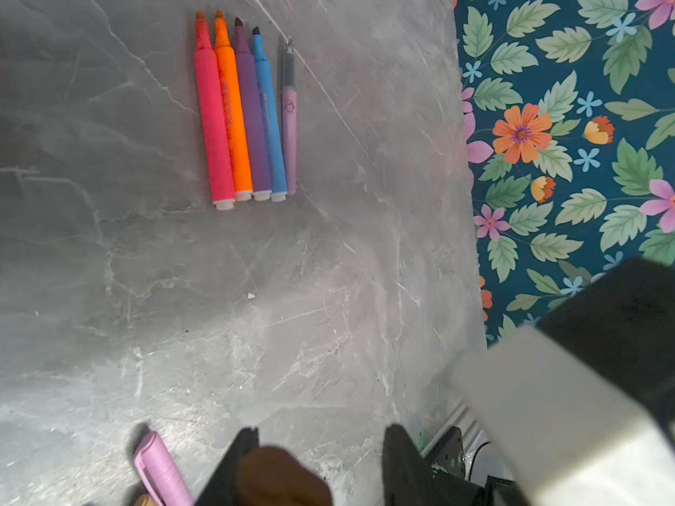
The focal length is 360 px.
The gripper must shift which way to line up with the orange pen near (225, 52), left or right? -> left
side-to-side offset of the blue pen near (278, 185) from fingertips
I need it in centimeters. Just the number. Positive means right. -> -3.2
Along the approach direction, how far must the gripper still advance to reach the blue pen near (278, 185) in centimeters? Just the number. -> 20.5
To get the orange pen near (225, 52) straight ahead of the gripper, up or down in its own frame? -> up
